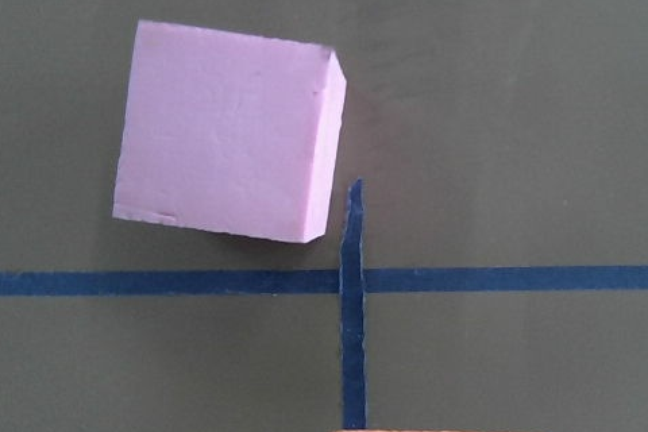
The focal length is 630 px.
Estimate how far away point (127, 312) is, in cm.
25.5
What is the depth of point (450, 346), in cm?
25.6
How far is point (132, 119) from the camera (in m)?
0.20
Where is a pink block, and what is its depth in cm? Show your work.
Pixel: (234, 115)
Opposite edges: (217, 231), (244, 35)
Size in pixels = sqrt((244 - 217)^2 + (231 - 35)^2) = 198 px
Actual size ≈ 6.3 cm
Distance from the camera = focal length * actual size / size in pixels = 630 * 6.3 / 198 = 20.0 cm
